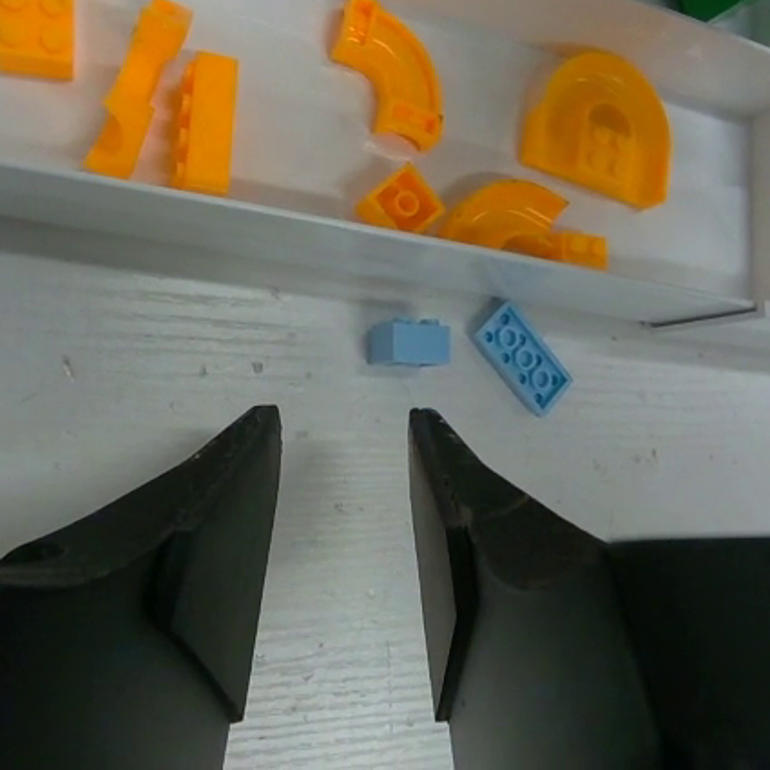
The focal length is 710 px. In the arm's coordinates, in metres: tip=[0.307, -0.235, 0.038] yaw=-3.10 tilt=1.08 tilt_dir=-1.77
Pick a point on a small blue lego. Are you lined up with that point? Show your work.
Small blue lego: at (399, 343)
Spot straight below the gripper: (306, 427)
Gap right in the image ≈ 0.019 m
Gap up in the image ≈ 0.020 m
Image right, in the arm's axes = (cos(yaw), sin(yaw)) = (cos(-3.10), sin(-3.10)) = (-0.999, -0.042)
Image up, in the arm's axes = (-sin(yaw), cos(yaw)) = (0.042, -0.999)
Move = gap right × image right + gap up × image up = 0.019 × (-0.999, -0.042) + 0.020 × (0.042, -0.999) = (-0.018, -0.021) m
Goal = tip + move = (0.307, -0.235) + (-0.018, -0.021) = (0.289, -0.256) m
Length of the move = √((-0.018)² + (-0.021)²) = 0.028 m
Lined up (within 0.02 m)? 0.028 ≥ 0.02, so no
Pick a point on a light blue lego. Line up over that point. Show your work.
Light blue lego: at (508, 339)
Spot straight below the gripper: (306, 427)
Gap right in the image ≈ 0.059 m
Gap up in the image ≈ 0.026 m
Image right, in the arm's axes = (cos(yaw), sin(yaw)) = (cos(-3.10), sin(-3.10)) = (-0.999, -0.042)
Image up, in the arm's axes = (-sin(yaw), cos(yaw)) = (0.042, -0.999)
Move = gap right × image right + gap up × image up = 0.059 × (-0.999, -0.042) + 0.026 × (0.042, -0.999) = (-0.058, -0.028) m
Goal = tip + move = (0.307, -0.235) + (-0.058, -0.028) = (0.249, -0.263) m
Length of the move = √((-0.058)² + (-0.028)²) = 0.064 m
Lined up already (within 0.02 m)? 0.064 ≥ 0.02, so no
